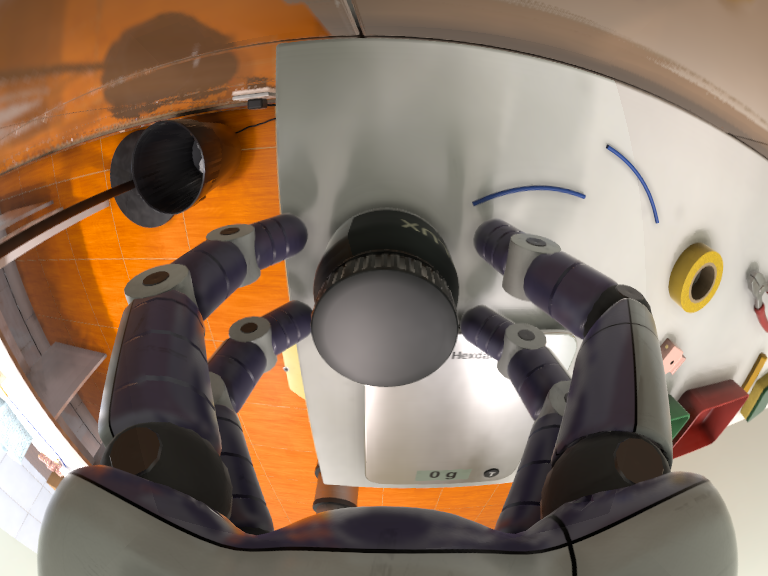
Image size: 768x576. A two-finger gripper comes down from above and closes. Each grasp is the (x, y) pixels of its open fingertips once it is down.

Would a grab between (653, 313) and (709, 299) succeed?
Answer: No

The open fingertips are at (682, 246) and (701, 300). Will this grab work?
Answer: Yes

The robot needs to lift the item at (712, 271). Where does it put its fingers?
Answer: [[670, 312], [713, 236]]

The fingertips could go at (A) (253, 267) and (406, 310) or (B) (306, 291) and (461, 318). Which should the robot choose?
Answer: B

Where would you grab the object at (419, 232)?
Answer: [[304, 290], [470, 297]]

